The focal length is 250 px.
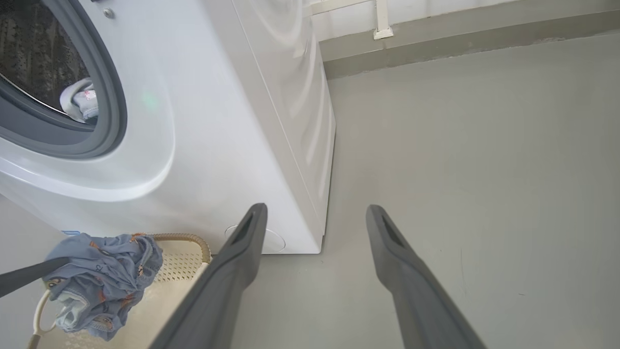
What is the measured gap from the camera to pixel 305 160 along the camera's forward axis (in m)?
0.383

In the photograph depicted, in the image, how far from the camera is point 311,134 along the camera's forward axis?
0.430 meters

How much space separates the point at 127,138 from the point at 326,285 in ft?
1.176

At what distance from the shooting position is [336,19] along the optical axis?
86.2 cm

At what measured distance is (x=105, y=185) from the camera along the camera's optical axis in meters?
0.388

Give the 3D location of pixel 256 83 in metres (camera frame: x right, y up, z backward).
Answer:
(-0.053, 0.090, -0.243)

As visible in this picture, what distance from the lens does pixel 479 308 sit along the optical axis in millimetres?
330

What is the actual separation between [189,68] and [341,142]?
0.476 meters

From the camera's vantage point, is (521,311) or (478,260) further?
(478,260)

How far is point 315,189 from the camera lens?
1.386ft

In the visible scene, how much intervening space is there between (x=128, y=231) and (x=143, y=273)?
17.5cm

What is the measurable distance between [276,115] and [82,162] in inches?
12.36

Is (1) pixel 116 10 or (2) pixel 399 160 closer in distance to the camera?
(1) pixel 116 10

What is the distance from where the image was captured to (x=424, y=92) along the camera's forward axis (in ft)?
2.307

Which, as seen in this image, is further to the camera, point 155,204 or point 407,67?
point 407,67

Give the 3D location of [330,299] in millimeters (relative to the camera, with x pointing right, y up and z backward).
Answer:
(31, -195, -392)

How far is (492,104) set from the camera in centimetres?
60.0

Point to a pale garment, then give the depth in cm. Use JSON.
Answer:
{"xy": [81, 102], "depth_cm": 33.8}
